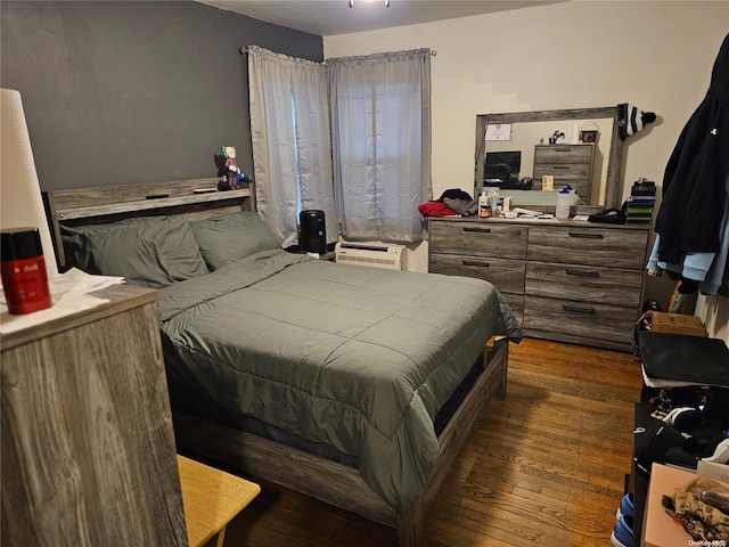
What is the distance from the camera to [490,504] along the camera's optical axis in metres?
1.96

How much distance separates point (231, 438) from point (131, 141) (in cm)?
193

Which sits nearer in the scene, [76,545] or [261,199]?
[76,545]

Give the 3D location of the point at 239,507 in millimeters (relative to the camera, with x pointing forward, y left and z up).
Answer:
(1319, 356, -668)

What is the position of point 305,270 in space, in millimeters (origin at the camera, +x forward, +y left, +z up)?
(2949, 374, 18)

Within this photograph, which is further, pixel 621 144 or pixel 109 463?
pixel 621 144

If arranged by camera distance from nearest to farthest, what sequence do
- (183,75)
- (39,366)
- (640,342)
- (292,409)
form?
(39,366)
(292,409)
(640,342)
(183,75)

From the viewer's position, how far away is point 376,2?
3.31 meters

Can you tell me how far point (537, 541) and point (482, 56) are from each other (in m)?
3.44

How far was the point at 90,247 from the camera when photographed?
2.37 metres

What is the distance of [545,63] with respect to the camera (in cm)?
355

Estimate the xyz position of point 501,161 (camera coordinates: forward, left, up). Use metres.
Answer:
(3.83, -1.14, 0.93)

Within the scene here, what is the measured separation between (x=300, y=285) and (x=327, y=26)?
2.52 m

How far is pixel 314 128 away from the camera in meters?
4.18

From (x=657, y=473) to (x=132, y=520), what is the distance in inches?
56.2

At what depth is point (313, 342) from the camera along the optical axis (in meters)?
1.88

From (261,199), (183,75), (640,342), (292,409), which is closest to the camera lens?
(292,409)

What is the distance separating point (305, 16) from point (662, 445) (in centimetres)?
358

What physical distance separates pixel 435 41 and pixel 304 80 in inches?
45.7

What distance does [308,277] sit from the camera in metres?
2.79

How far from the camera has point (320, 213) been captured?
394 centimetres

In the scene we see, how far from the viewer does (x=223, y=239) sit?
117 inches

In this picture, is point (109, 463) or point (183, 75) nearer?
point (109, 463)
